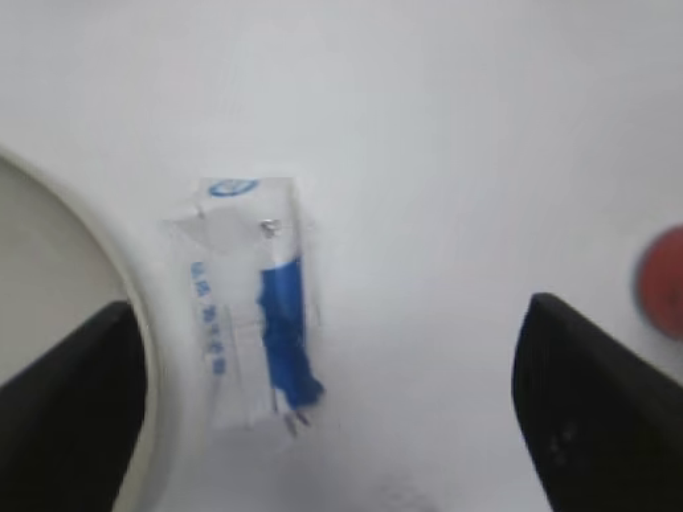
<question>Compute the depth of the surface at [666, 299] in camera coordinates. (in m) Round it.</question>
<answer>Approx. 0.27 m</answer>
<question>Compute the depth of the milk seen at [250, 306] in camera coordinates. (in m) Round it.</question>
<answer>Approx. 0.29 m</answer>
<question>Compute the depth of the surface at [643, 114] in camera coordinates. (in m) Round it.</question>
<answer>Approx. 0.30 m</answer>
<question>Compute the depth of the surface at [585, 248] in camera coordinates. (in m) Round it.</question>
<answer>Approx. 0.30 m</answer>
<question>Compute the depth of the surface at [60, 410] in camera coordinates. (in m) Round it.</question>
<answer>Approx. 0.09 m</answer>
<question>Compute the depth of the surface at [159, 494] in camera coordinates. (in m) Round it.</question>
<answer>Approx. 0.29 m</answer>
